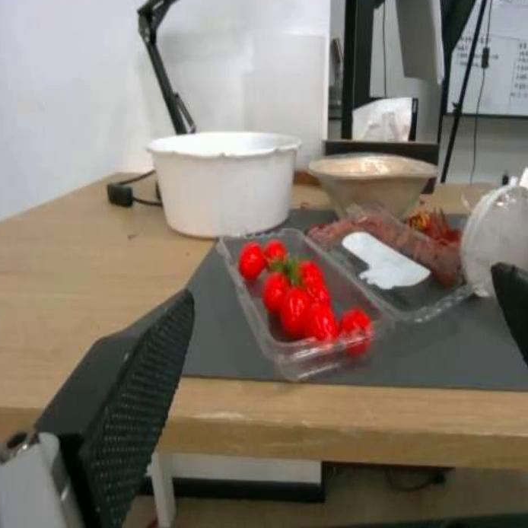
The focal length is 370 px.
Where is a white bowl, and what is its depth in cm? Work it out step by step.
Pixel: (222, 181)
Opposite edges: (158, 185), (292, 185)
Span in the image = 292 - 158 = 134 px
Physical span ~ 18.0 cm
Depth = focal length * physical span / span in the image = 370 * 18.0 / 134 = 49.7 cm
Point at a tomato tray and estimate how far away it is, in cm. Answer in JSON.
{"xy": [295, 308], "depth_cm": 28.7}
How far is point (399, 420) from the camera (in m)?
0.23
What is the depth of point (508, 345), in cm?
29.5
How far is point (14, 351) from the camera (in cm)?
27.5
